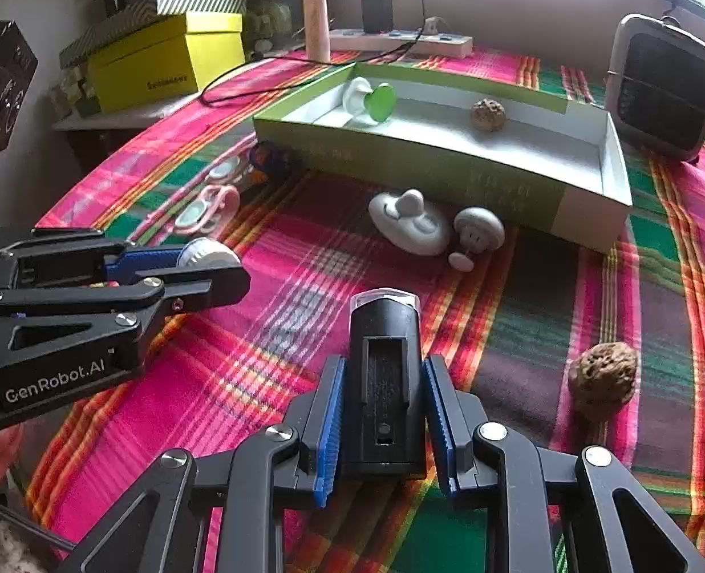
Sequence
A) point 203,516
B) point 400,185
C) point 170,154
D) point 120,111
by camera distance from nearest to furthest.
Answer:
point 203,516 < point 400,185 < point 170,154 < point 120,111

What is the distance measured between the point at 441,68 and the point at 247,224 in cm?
34.3

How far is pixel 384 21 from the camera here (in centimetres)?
44.3

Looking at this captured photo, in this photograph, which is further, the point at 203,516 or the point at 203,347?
the point at 203,347

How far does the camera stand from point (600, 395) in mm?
93

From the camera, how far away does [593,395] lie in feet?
0.312

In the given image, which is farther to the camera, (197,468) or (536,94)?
(536,94)

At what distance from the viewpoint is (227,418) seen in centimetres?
12.6

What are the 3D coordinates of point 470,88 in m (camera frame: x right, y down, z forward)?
(0.100, -0.172, 0.257)

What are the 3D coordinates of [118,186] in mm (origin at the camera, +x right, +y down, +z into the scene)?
(-223, -91, 268)

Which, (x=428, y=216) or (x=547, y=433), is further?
(x=428, y=216)

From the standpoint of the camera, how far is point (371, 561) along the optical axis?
0.289ft

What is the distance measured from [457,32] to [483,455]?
0.718 metres

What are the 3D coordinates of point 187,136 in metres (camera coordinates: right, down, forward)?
(-0.173, -0.152, 0.311)

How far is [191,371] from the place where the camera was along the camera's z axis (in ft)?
0.461

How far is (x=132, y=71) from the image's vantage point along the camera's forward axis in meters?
0.410

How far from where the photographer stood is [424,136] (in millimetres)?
246

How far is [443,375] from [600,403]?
5.9cm

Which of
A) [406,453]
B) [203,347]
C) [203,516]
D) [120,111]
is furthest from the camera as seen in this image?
[120,111]

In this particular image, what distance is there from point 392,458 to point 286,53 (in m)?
0.646

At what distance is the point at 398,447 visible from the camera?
93 millimetres

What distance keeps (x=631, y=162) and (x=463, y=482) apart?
0.302 meters

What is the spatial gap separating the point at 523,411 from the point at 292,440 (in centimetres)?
8.7
